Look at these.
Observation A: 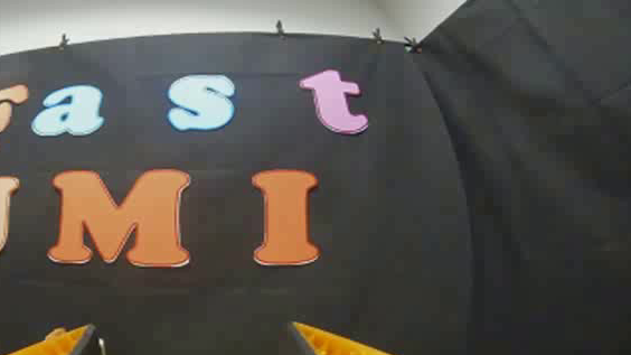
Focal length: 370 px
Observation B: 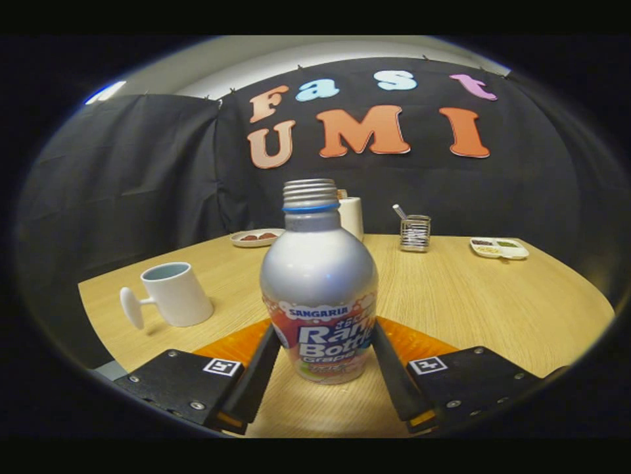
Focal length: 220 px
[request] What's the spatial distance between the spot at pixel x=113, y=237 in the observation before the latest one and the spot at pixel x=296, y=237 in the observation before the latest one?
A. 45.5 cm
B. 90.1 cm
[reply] A. 45.5 cm
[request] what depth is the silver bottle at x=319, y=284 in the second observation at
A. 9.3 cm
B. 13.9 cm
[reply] A. 9.3 cm
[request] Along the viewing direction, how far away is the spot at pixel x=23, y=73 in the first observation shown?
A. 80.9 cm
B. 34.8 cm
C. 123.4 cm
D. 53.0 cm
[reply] A. 80.9 cm
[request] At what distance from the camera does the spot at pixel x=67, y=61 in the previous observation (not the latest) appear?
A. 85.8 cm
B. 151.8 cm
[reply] A. 85.8 cm
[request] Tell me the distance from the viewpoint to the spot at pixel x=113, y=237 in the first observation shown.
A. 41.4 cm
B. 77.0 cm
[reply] B. 77.0 cm
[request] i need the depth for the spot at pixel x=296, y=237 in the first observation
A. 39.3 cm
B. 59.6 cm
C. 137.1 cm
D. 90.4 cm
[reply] D. 90.4 cm
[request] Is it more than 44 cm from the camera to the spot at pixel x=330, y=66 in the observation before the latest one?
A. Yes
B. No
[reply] A. Yes
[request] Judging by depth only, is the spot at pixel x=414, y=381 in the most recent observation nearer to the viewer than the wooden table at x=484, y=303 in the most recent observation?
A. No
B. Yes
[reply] B. Yes
